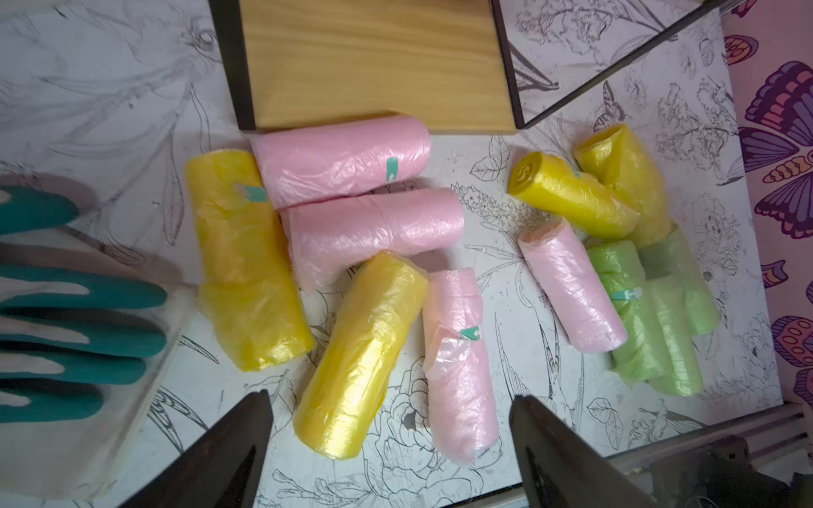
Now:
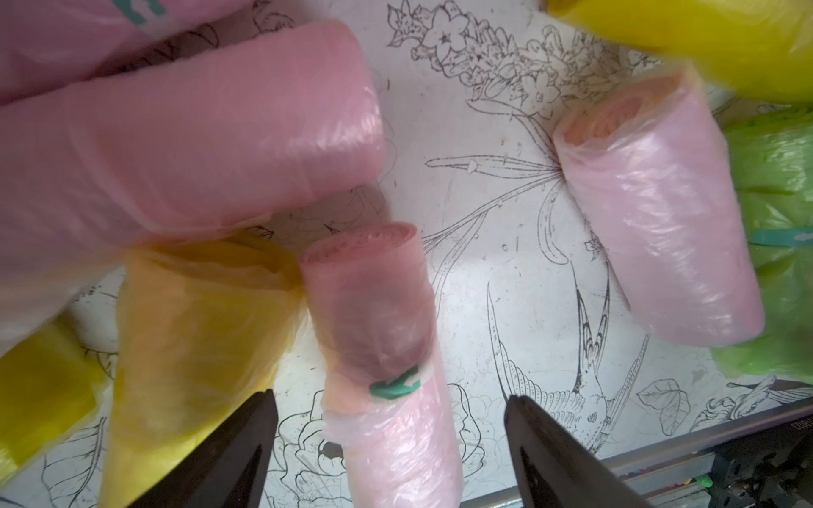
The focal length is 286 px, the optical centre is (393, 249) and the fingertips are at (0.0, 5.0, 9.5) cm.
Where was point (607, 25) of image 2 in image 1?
[532, 201]
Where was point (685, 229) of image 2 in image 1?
[578, 280]
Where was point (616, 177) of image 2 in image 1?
[546, 255]
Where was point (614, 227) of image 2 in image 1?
[550, 280]
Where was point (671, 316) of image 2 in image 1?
[586, 332]
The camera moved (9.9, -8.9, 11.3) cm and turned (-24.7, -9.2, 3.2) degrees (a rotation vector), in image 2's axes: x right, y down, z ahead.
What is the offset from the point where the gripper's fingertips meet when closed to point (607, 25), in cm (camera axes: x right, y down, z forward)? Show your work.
In image 1: (532, 201)
Lens distortion: small, but non-square pixels can throw off triangulation
Estimated depth ~ 11.7 cm
Right of the camera ~ 8.8 cm
Down from the camera ~ -8.6 cm
From the fingertips = (right, down, depth) - fingertips = (8.8, -8.6, 11.7) - (0.0, 5.0, 9.5) = (8.8, -13.6, 2.2) cm
If I closed now, would that point be between the fingertips? no
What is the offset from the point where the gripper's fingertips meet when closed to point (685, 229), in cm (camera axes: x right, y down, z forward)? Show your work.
In image 1: (578, 280)
Lens distortion: small
Corrected for the turn = (578, 280) rotated by (24.7, 9.2, -3.2) degrees = (664, 134)
Disparity in y = 134 - 229 = -95 px
Pixels from centre = 134 - 249 = -115 px
Depth = (focal length * move down - pixels from centre * move ahead) / disparity = (286 * (-8.9) - (-115) * 11.3) / (-95) = (-2545.4 - (-1299.5)) / (-95) = -1245.9 / (-95) = 13.1 cm
Right of the camera = (x - centre x) * depth / focal length = (685 - 393) * 13.1 / 286 = 13.4 cm
Down from the camera = (y - centre y) * depth / focal length = (229 - 249) * 13.1 / 286 = -0.9 cm
From the fingertips = (right, down, depth) - fingertips = (13.4, -0.9, 13.1) - (0.0, 5.0, 9.5) = (13.4, -5.9, 3.6) cm
If I closed now, would that point be between the fingertips? no
